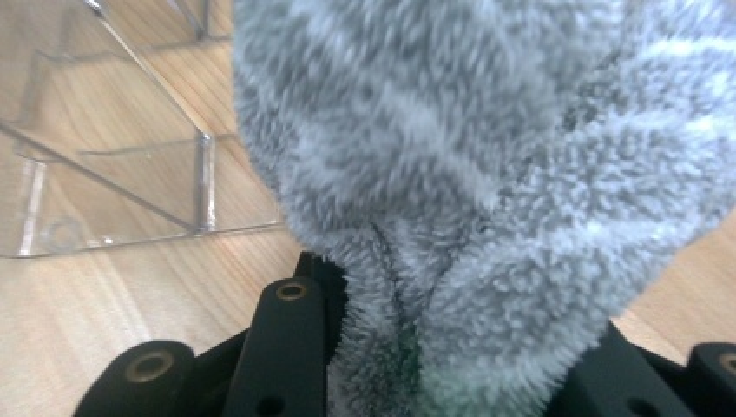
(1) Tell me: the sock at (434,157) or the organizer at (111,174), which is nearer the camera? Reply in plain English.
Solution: Of the sock at (434,157) and the organizer at (111,174), the shallower in depth is the sock.
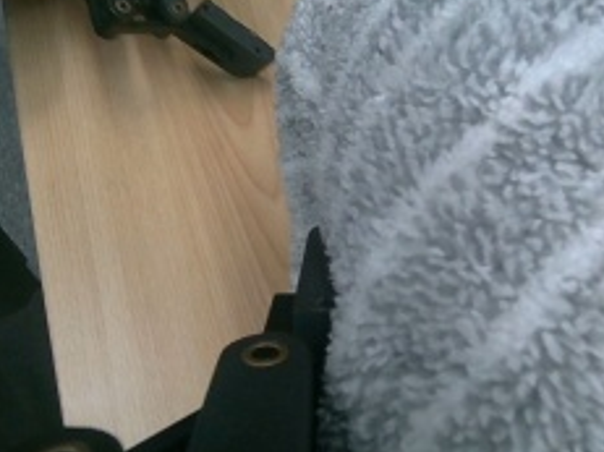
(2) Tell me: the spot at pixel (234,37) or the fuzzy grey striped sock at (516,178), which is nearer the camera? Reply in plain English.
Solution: Of the spot at pixel (234,37) and the fuzzy grey striped sock at (516,178), the shallower in depth is the fuzzy grey striped sock at (516,178).
